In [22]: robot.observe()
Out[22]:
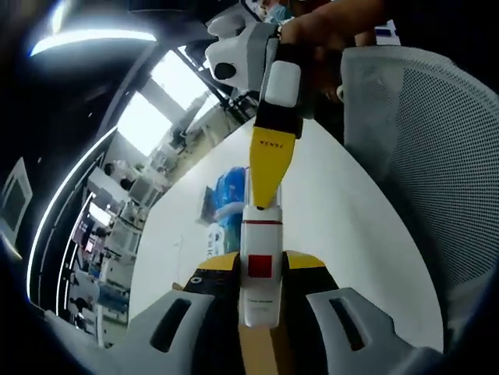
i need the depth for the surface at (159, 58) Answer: Roughly 3165 millimetres.
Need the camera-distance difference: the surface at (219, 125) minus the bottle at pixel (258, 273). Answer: Roughly 2348 millimetres.
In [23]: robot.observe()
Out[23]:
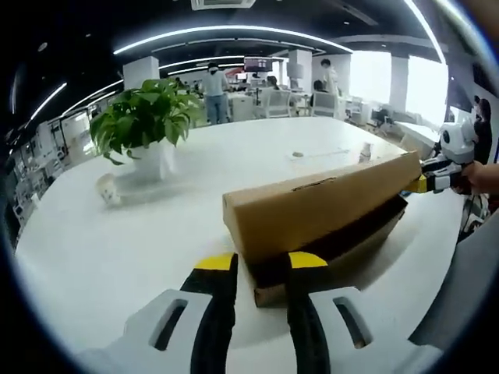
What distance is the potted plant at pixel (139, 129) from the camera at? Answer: Roughly 329 millimetres.
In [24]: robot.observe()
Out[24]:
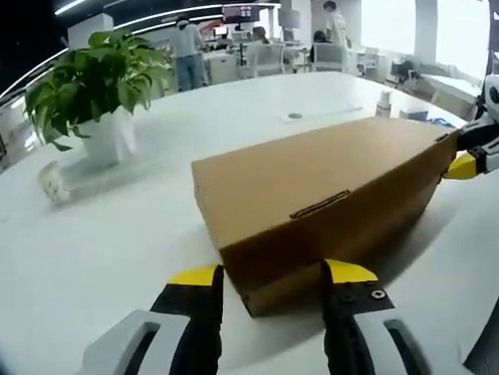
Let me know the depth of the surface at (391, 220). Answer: Roughly 167 millimetres.
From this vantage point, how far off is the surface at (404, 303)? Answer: Roughly 154 millimetres.
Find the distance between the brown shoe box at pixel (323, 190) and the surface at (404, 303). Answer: Roughly 171 millimetres.
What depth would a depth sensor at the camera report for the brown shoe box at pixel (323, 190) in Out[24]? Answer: Roughly 125 millimetres.
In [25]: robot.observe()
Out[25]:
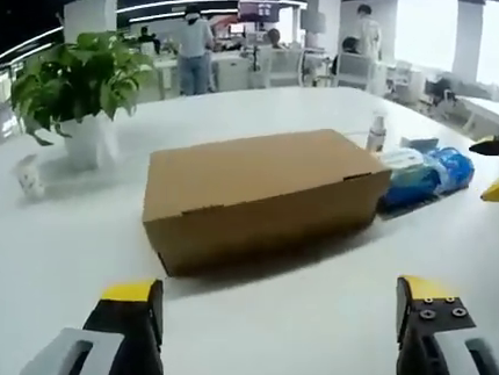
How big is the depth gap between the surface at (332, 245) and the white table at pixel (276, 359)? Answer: Roughly 115 millimetres.
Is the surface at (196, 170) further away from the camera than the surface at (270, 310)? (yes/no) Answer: Yes.
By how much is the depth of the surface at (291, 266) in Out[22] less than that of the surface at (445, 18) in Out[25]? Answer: 2798 millimetres.
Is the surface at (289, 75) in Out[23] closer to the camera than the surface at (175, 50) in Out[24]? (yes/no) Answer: No.
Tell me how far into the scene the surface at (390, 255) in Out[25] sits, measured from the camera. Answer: Roughly 274 millimetres.
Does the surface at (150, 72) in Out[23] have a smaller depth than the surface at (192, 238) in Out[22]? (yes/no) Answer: No.
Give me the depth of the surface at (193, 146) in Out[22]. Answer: Roughly 4385 millimetres.
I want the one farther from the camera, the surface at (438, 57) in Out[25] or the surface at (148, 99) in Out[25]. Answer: The surface at (438, 57) in Out[25].
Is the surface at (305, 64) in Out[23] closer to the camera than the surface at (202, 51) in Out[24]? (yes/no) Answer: No.
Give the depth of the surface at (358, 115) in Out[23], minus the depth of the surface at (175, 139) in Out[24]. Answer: 3377 millimetres.
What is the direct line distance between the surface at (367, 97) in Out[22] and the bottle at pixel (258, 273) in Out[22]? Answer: Roughly 292 millimetres.
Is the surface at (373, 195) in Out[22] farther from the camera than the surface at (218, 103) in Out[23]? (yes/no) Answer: No.
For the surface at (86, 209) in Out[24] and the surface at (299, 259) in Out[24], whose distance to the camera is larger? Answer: The surface at (86, 209) in Out[24].
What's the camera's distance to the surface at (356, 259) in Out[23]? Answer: Roughly 222 millimetres.
